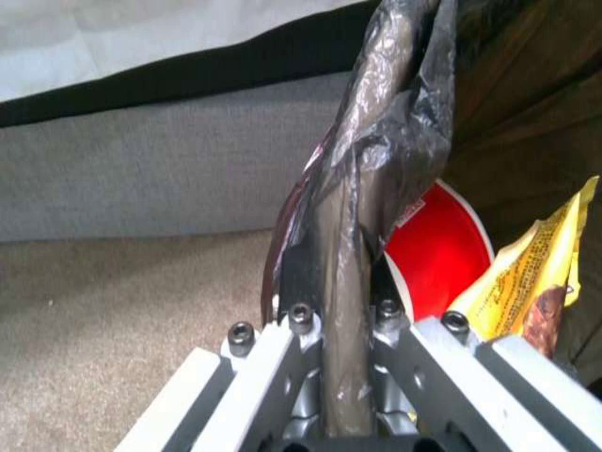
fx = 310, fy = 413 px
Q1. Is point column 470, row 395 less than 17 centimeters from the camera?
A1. yes

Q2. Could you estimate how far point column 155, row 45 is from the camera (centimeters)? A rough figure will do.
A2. Close to 25 centimeters.

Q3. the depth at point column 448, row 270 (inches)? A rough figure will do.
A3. About 9 inches from the camera.

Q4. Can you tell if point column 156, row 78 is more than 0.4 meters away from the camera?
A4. no

